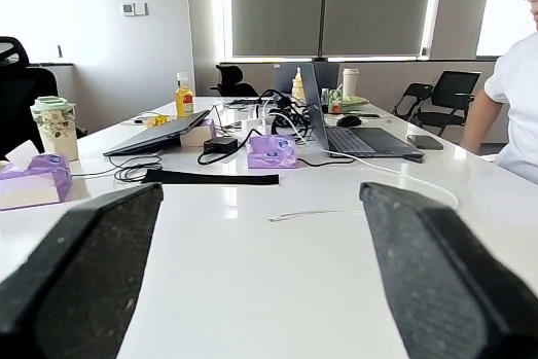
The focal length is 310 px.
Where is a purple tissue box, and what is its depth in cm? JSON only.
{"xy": [42, 183], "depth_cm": 53.0}
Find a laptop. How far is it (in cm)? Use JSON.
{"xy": [359, 142], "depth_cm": 90.6}
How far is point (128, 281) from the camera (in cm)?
7.9
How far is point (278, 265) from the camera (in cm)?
38.2
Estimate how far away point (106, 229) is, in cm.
7.1
